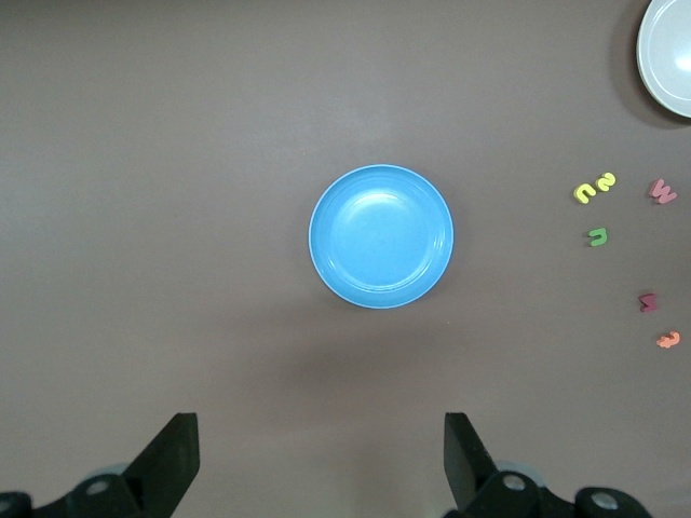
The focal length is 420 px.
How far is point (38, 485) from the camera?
64.7cm

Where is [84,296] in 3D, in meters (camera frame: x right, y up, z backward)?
(-0.384, -0.047, -0.604)

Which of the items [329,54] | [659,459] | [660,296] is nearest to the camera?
[329,54]

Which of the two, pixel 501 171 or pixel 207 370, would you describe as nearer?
pixel 501 171

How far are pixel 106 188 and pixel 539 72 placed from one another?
619 millimetres

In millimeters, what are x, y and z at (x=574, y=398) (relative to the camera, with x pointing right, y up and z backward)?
(346, -207, -636)

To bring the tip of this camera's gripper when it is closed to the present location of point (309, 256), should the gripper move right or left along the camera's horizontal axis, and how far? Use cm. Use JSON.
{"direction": "left", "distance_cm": 4.6}

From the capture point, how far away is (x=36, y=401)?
62.7 cm

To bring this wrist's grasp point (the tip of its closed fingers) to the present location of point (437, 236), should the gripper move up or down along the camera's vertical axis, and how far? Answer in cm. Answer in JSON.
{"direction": "up", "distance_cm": 10.0}

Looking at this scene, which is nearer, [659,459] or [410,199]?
[410,199]

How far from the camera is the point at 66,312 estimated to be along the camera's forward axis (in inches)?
23.91

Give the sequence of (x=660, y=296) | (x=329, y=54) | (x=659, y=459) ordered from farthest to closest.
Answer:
(x=659, y=459) → (x=660, y=296) → (x=329, y=54)

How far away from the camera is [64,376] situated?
2.039ft

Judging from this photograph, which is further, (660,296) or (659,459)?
(659,459)

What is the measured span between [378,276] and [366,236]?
5.9cm

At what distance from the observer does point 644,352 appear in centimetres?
62.6

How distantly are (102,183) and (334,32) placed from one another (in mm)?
381

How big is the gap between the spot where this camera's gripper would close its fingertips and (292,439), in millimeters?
525

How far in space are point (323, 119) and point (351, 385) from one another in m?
0.387

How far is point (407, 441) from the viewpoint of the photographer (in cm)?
64.3

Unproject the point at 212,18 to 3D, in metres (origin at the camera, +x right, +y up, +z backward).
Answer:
(-0.181, 0.325, -0.550)

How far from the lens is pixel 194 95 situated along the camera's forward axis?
1.851 feet

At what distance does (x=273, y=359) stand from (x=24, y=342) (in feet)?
1.212

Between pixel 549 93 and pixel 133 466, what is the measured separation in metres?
0.634

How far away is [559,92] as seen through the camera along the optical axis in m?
0.569

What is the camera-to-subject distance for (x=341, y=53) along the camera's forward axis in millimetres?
558

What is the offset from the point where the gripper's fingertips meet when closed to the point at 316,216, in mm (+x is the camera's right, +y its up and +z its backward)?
(-33, 127, -405)
